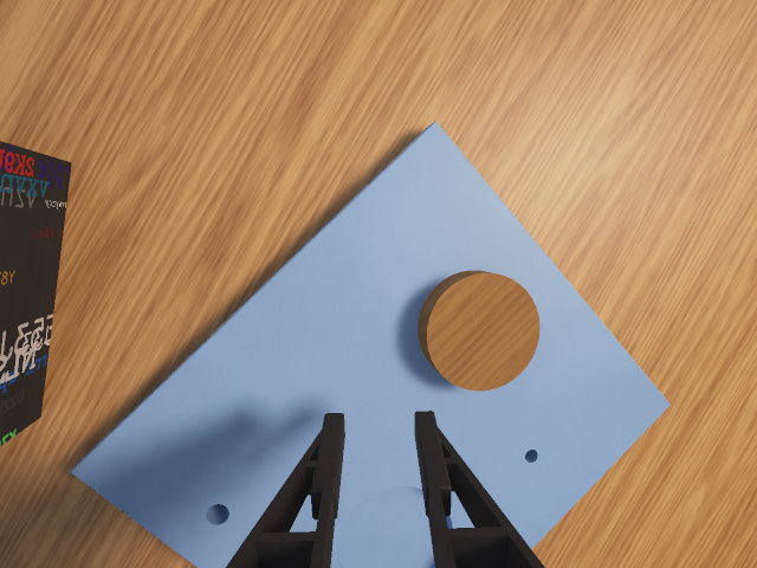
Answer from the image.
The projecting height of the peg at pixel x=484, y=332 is 12 millimetres.
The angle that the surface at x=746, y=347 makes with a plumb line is 90 degrees.
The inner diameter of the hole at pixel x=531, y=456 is 6 millimetres.
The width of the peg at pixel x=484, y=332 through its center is 46 millimetres.
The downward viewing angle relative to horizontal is 78 degrees.
